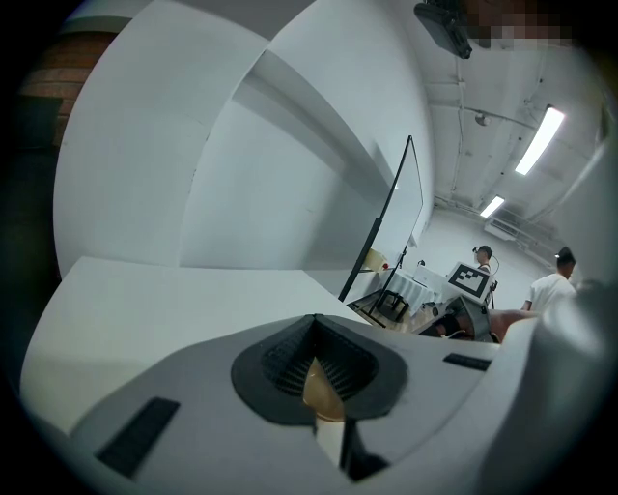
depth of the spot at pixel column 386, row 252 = 106.2 centimeters.
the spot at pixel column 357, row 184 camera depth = 97.9 centimeters.
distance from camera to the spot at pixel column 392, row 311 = 211.5 centimeters.
